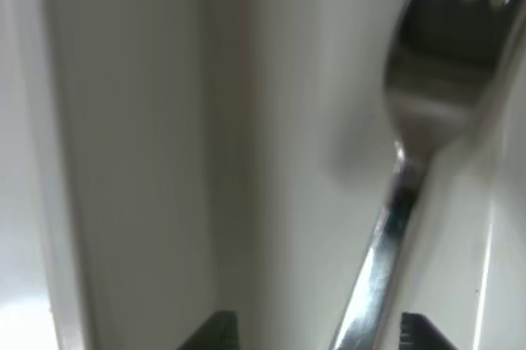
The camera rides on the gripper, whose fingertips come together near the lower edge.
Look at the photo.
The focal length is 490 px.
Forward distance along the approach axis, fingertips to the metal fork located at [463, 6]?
4.6 centimetres.
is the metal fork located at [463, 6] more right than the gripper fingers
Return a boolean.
true
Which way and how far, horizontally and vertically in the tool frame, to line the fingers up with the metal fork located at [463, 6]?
Right by 3.5 centimetres, then up by 5.5 centimetres.
